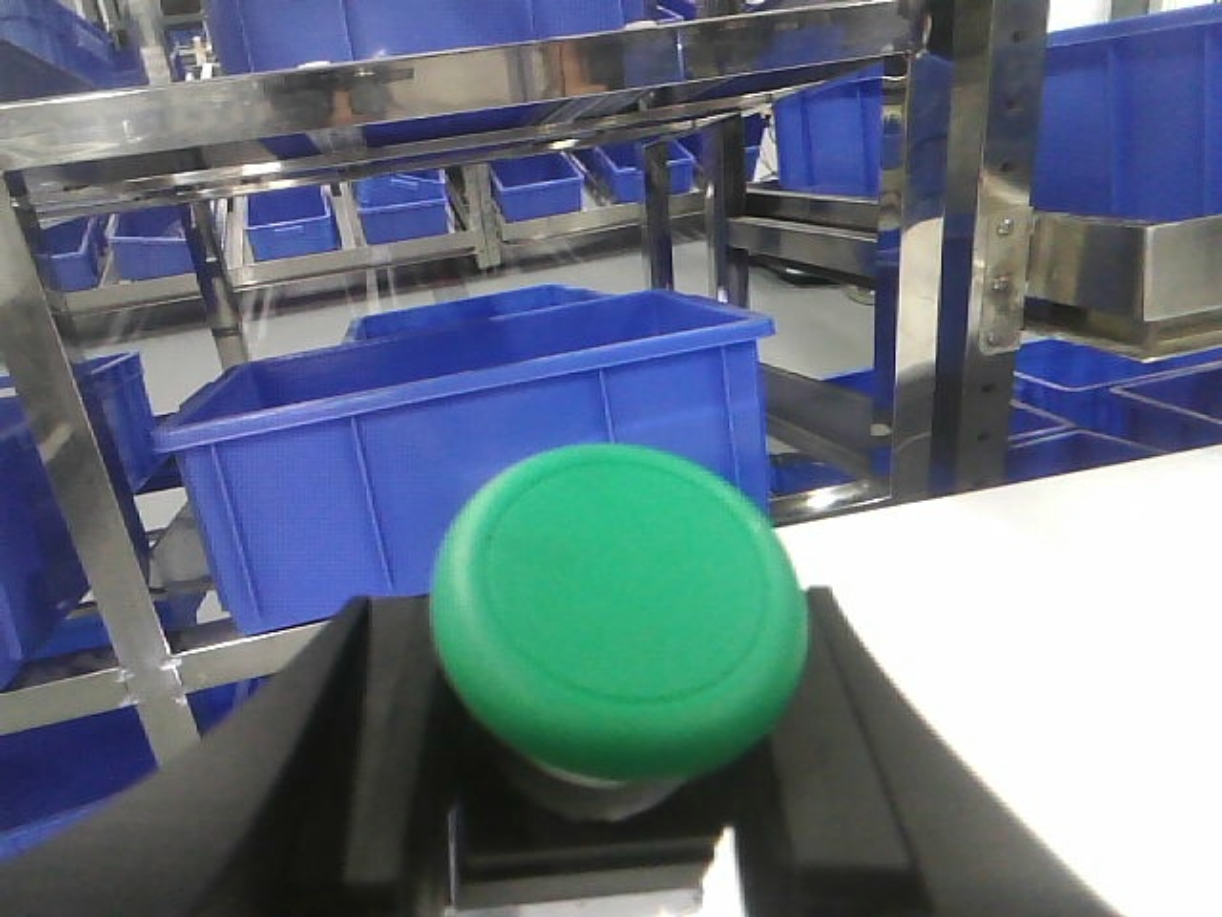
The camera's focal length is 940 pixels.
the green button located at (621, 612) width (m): 0.03
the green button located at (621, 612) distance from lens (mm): 84
